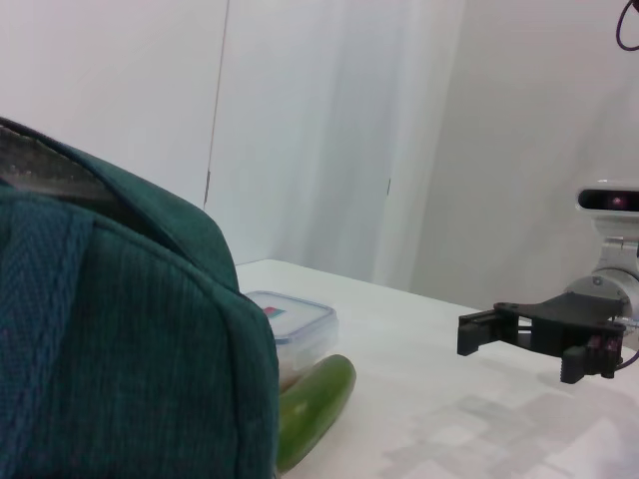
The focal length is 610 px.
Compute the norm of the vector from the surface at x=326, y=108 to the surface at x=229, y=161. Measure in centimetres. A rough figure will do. about 27 centimetres
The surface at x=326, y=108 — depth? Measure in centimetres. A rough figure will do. about 103 centimetres
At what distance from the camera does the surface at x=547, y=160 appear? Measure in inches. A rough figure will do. about 58 inches
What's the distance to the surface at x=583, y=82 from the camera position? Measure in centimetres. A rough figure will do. about 143 centimetres
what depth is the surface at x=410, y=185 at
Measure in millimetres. about 1492 millimetres
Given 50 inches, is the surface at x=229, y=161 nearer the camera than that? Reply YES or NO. YES
